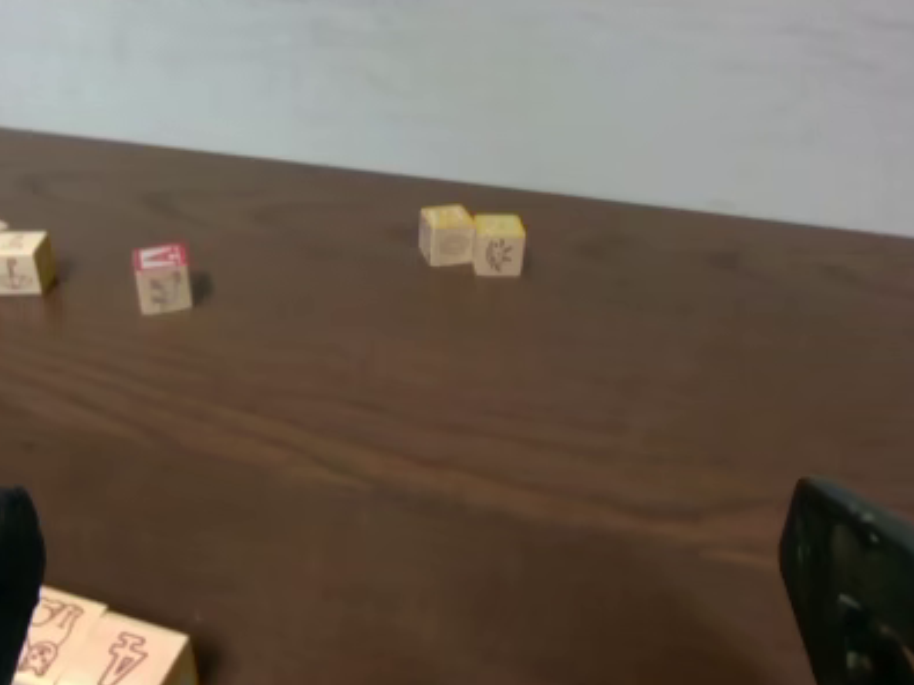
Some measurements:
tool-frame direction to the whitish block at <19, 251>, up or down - down
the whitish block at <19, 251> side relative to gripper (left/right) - left
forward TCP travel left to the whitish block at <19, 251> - 0.33 m
